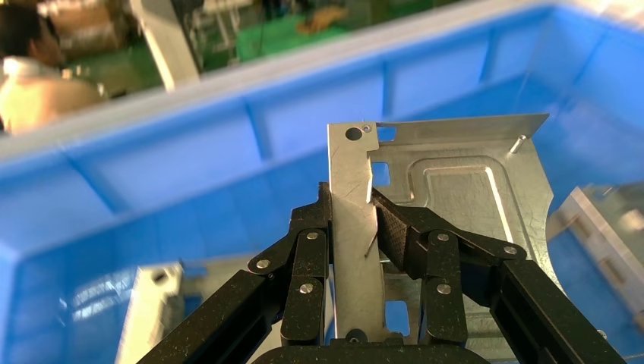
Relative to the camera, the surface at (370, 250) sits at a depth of 13.8 centimetres.
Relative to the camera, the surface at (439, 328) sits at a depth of 8.1 centimetres.
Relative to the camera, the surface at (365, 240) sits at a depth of 14.0 centimetres.
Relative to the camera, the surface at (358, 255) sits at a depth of 13.7 centimetres.
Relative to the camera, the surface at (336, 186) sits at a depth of 15.2 centimetres.
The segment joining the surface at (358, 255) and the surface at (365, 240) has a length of 0.8 centimetres.
